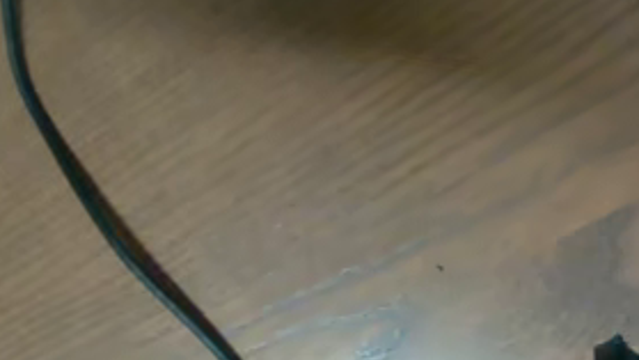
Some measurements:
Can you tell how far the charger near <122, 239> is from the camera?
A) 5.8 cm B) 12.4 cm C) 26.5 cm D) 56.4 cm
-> C) 26.5 cm
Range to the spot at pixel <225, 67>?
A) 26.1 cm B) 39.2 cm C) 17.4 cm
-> A) 26.1 cm
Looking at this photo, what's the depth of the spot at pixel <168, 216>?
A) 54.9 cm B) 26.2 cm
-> B) 26.2 cm
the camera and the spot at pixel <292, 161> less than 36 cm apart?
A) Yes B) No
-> A) Yes
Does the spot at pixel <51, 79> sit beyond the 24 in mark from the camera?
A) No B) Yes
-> A) No
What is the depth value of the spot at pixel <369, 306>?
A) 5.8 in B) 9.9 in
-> B) 9.9 in
